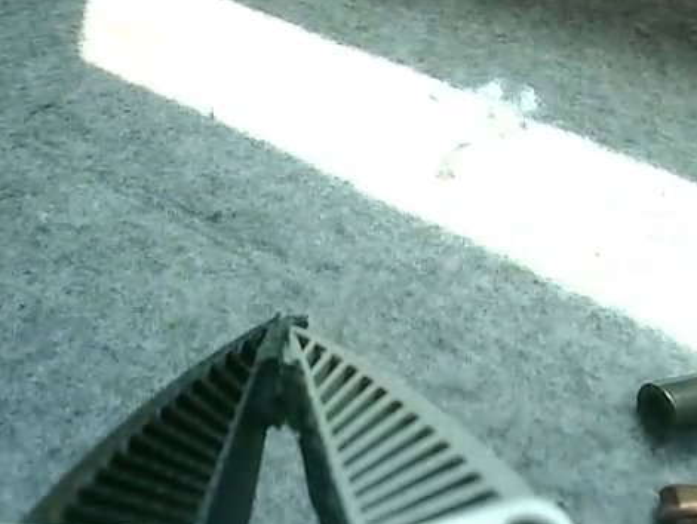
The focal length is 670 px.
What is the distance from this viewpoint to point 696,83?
0.334 meters

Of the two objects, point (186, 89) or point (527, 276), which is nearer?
point (527, 276)

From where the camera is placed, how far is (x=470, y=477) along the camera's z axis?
85 millimetres

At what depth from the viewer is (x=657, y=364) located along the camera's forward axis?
239 mm

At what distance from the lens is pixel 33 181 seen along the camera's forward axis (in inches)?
9.65

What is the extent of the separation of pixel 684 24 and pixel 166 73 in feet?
0.900

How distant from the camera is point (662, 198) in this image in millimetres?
286

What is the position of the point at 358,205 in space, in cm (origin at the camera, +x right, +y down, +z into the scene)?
(0.4, -2.2, 26.0)

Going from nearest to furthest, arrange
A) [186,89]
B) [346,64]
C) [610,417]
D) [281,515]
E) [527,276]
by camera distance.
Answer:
1. [281,515]
2. [610,417]
3. [527,276]
4. [186,89]
5. [346,64]

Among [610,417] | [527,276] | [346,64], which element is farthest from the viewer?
[346,64]

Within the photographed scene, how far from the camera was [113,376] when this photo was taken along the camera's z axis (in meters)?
0.208

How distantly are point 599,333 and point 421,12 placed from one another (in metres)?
0.187

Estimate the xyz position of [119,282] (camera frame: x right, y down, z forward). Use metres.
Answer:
(-0.079, 0.007, 0.227)

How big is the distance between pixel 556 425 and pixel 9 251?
0.192 m

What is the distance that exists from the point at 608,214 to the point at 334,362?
198mm

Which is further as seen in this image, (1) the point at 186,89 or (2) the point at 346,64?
(2) the point at 346,64

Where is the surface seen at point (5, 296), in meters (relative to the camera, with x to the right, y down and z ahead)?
(-0.114, 0.011, 0.218)

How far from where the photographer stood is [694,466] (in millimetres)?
219

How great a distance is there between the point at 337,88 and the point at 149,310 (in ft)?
0.445

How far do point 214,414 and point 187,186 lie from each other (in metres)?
0.167

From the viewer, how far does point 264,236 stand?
24.6 centimetres

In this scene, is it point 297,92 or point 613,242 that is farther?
point 297,92

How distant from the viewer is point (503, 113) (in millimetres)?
303
